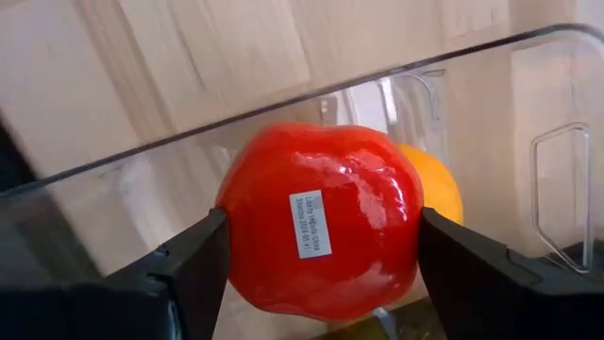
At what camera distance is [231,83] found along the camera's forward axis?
197 millimetres

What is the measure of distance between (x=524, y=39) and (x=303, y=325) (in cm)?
27.9

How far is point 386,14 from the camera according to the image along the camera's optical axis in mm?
197

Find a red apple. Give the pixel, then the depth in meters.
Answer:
(321,217), 0.089 meters

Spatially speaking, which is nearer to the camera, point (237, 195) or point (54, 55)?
point (237, 195)

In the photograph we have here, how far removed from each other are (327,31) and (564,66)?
180 mm

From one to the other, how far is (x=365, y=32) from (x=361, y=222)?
0.503ft

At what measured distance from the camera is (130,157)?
202mm

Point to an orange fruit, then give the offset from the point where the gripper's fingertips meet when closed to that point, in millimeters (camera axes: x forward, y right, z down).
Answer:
[439, 189], offset (66, 68, -8)

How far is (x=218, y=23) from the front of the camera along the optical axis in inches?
7.30

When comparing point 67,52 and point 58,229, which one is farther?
point 58,229

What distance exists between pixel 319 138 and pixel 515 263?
2.31 inches

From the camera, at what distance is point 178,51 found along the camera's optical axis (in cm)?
18.7

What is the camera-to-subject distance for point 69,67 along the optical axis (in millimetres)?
181

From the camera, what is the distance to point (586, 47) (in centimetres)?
22.3

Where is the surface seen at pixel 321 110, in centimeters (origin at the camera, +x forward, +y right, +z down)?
(21.0, 1.4, -4.2)

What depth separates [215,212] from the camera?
0.10 metres

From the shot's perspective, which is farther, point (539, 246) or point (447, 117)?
point (539, 246)

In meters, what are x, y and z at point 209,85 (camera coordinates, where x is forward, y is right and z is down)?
(0.195, -0.058, -0.054)
